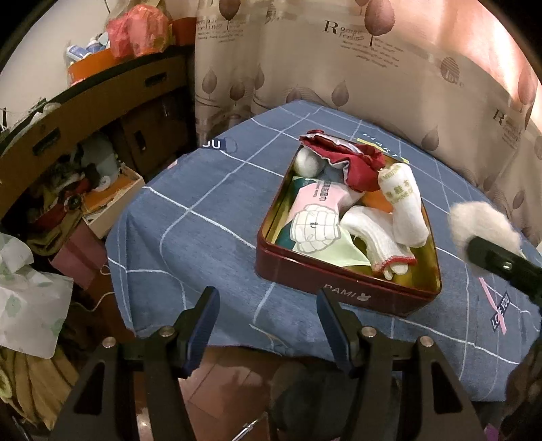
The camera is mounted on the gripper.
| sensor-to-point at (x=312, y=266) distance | 6.0 inches. |
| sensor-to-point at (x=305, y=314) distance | 6.6 inches. |
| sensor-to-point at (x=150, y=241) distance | 8.4 inches. |
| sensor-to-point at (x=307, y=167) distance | 9.3 inches. |
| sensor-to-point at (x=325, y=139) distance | 8.1 inches. |
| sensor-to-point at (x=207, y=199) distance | 9.6 inches. |
